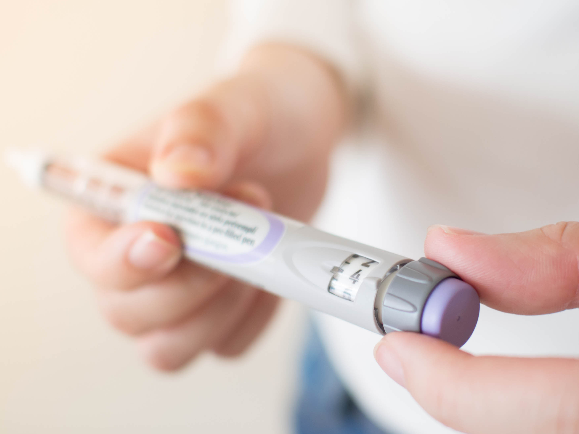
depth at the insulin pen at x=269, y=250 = 185 millimeters
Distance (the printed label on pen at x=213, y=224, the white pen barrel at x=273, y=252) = 28 millimeters
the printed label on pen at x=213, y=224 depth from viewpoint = 201 millimeters
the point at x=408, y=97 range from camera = 231 millimeters
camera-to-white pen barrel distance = 184 millimeters
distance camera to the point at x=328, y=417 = 298 millimeters
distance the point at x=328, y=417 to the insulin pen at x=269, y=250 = 130 millimeters
